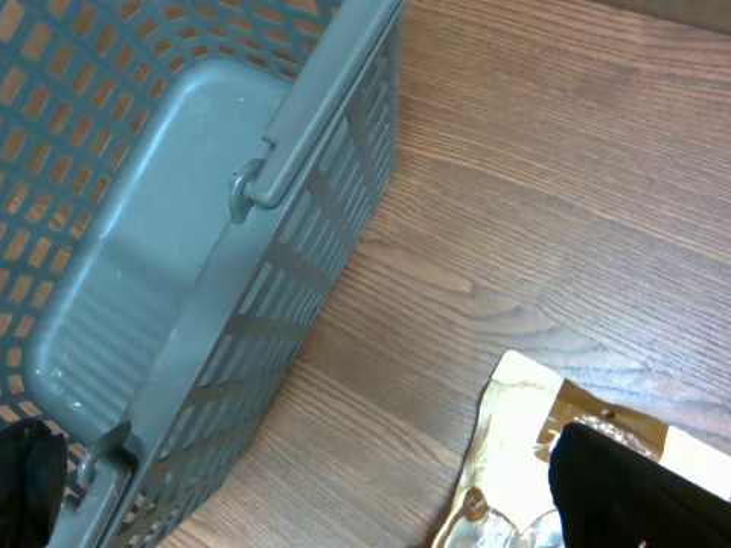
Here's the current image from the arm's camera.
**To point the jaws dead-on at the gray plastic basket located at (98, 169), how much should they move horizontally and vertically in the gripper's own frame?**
left 175 millimeters, then down 36 millimeters

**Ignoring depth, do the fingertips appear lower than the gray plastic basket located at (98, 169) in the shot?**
yes

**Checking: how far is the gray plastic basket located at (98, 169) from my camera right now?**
roughly 438 millimeters

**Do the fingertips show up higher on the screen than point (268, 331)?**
no

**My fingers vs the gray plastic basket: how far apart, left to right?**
left 175 millimeters

